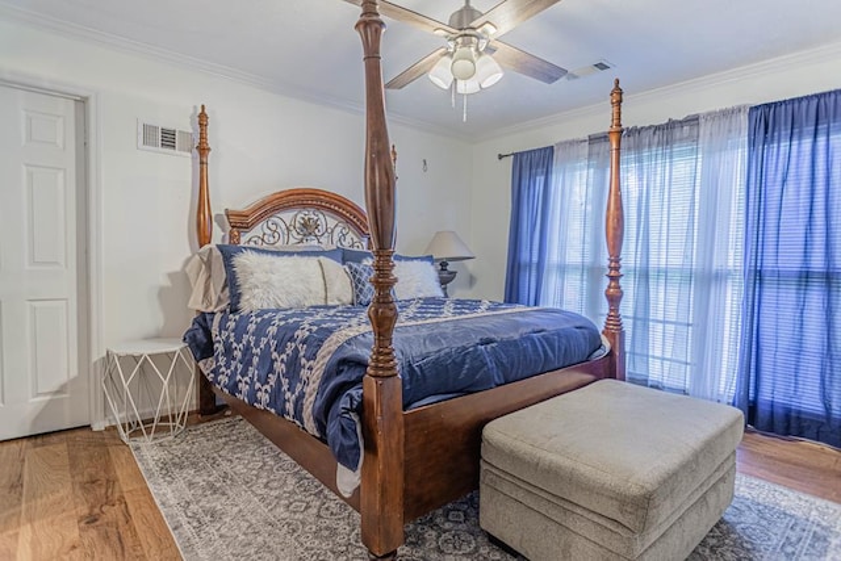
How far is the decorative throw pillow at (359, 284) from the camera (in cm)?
313.7
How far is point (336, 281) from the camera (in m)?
3.055
